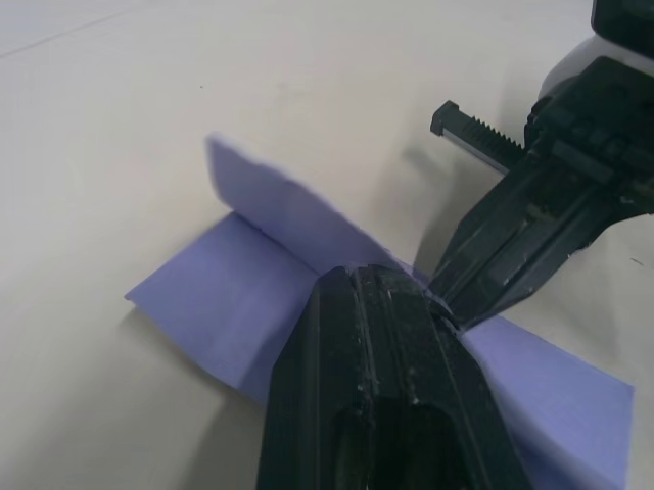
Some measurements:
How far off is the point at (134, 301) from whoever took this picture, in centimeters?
10.4 cm.
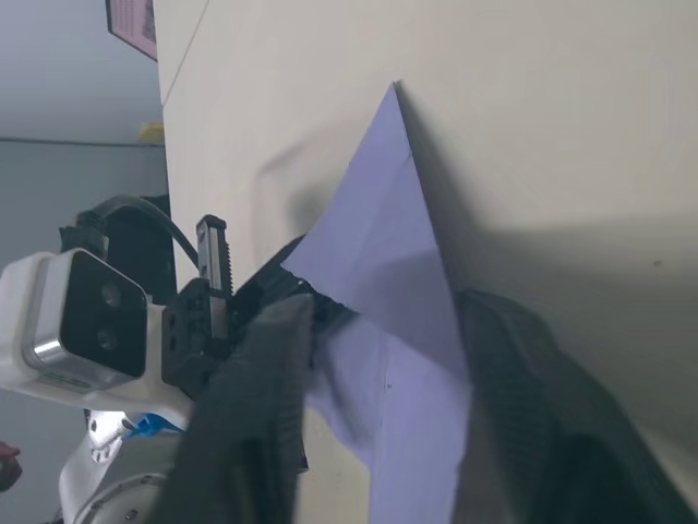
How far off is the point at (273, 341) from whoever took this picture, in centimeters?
7.6 cm.
